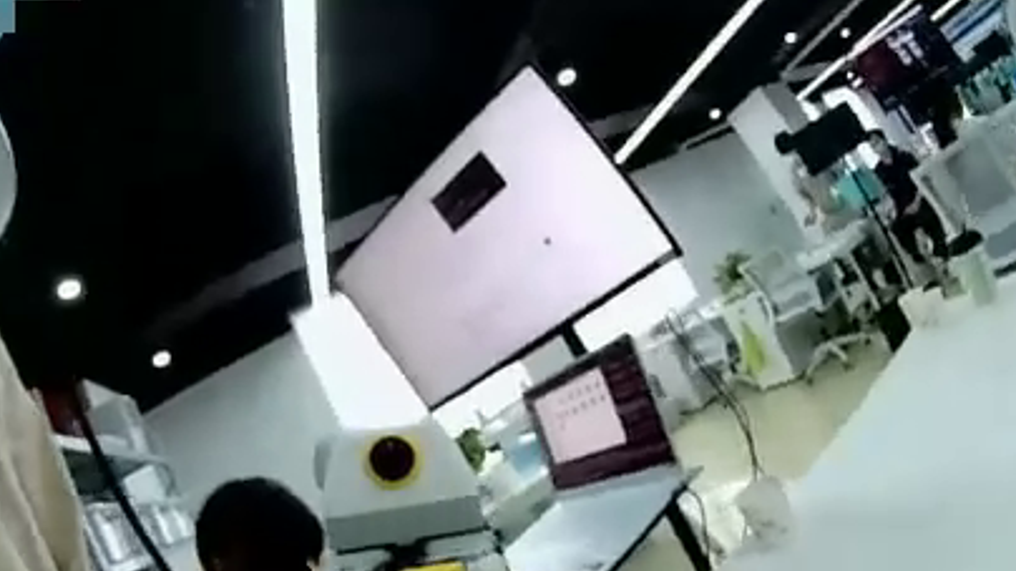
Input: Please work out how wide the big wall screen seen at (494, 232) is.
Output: 34.2 centimeters
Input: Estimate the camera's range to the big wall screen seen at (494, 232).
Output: 83.3 centimeters
